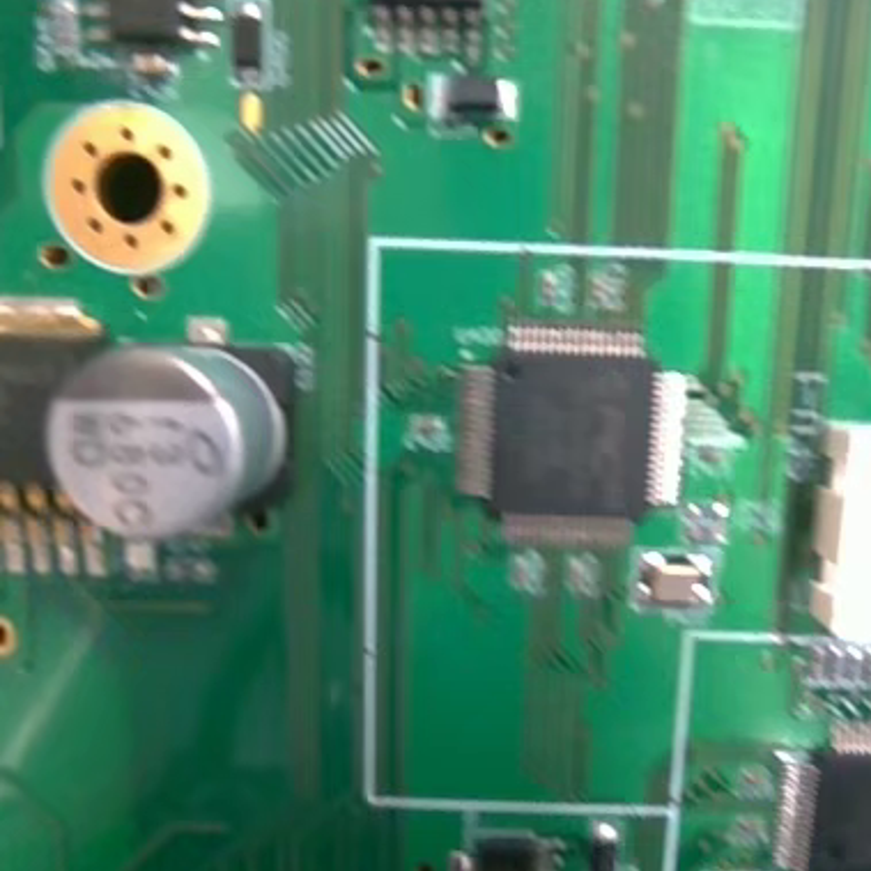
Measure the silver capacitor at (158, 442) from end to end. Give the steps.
Real size ≈ 1.3 cm
Edge pixels: (47, 442), (286, 442)
Apparent size = 286 − 47 = 239 px
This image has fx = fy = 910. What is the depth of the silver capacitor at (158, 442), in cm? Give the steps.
Distance = focal length × real size / apparent size = 910 × 1.3 / 239 = 4.9 cm
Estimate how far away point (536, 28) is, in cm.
5.1
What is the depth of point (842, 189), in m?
0.05
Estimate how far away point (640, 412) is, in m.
0.06
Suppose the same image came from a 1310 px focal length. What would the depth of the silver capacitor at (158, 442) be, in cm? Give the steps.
Distance = focal length × real size / apparent size = 1310 × 1.3 / 239 = 7.1 cm
